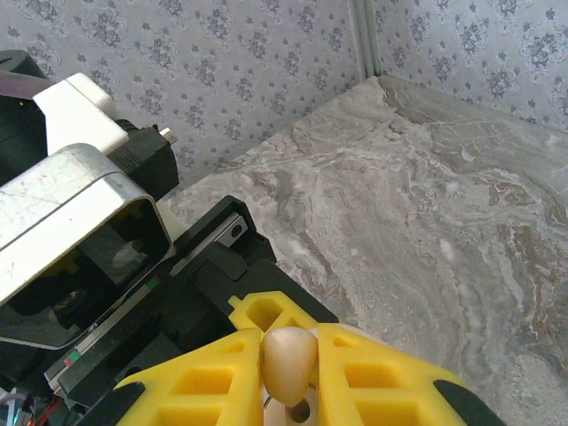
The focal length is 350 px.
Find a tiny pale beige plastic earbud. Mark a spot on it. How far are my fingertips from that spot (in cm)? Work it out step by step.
Where the fingertips would meet: pixel (289, 344), depth ~ 9.3 cm
Tiny pale beige plastic earbud: pixel (288, 348), depth ~ 8.2 cm
Forward = object depth - fingertip depth = 8.2 - 9.3 = -1.1 cm
Right of the fingertips ~ 0.0 cm
Down from the fingertips ~ -0.3 cm
Total distance = sqrt(forward**2 + right**2 + down**2) = sqrt((-1.1)**2 + 0.0**2 + (-0.3)**2) = 1.1 cm
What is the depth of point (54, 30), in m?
0.521
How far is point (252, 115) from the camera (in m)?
0.750
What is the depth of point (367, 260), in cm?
44.9
